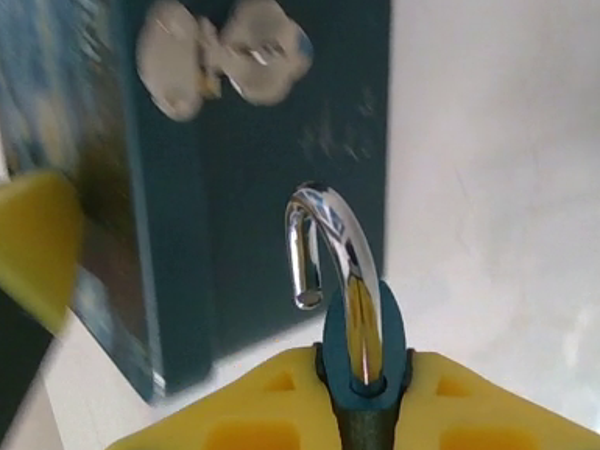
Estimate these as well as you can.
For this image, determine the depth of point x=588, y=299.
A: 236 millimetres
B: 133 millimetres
B
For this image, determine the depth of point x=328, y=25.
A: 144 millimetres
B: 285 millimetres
A
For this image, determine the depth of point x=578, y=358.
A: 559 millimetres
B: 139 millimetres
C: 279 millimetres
B
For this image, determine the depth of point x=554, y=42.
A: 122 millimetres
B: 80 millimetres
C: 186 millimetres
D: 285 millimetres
A
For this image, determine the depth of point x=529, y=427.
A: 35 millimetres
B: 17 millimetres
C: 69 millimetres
C
